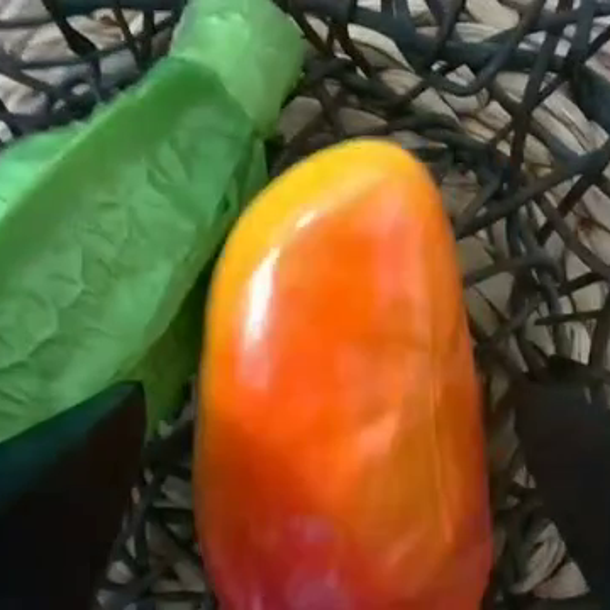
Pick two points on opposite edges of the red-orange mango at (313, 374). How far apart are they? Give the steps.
Real span ≈ 5.4 cm
Opposite edges: (200, 374), (476, 374)
Span in pixels = 476 - 200 = 276 px
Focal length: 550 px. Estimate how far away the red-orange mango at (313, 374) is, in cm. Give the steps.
Distance from the camera = focal length · real span / span in pixels = 550 · 5.4 / 276 = 10.8 cm
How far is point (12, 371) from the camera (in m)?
0.100
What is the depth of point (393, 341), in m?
0.099
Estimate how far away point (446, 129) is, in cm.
15.4
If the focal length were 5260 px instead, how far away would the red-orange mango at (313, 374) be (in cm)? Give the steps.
Distance from the camera = focal length · real span / span in pixels = 5260 · 5.4 / 276 = 102.9 cm
